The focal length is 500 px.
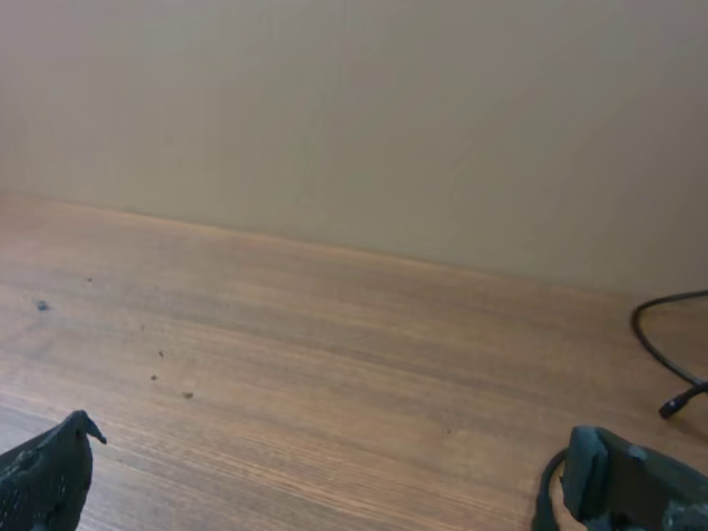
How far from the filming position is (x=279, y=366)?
0.422m

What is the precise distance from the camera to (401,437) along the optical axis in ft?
1.171

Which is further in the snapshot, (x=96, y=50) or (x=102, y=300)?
(x=96, y=50)

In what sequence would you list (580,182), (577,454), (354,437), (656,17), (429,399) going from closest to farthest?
1. (577,454)
2. (354,437)
3. (429,399)
4. (656,17)
5. (580,182)

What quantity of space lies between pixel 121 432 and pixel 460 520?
0.233m

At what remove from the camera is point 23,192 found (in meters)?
0.779

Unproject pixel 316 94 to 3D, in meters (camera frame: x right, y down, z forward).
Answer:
(-0.045, -0.203, 0.596)

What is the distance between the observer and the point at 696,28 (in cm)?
47.7

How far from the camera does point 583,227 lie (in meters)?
0.576

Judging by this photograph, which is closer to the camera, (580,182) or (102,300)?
(102,300)

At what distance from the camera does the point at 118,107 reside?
2.214 ft

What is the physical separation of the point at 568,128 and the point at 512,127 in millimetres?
57

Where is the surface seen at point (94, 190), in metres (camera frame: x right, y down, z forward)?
(-0.393, -0.113, 0.741)

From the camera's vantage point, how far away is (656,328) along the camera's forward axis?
0.520m

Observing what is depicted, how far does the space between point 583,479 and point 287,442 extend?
280 mm

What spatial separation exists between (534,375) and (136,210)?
1.946 feet

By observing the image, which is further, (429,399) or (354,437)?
(429,399)

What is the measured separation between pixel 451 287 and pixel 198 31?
0.434 metres

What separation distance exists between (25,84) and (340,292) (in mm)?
563

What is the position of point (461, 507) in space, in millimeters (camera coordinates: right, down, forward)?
(66, 148, 308)

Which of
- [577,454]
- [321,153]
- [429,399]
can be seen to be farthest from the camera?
[321,153]

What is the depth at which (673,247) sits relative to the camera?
0.559m

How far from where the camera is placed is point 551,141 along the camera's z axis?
0.549 m
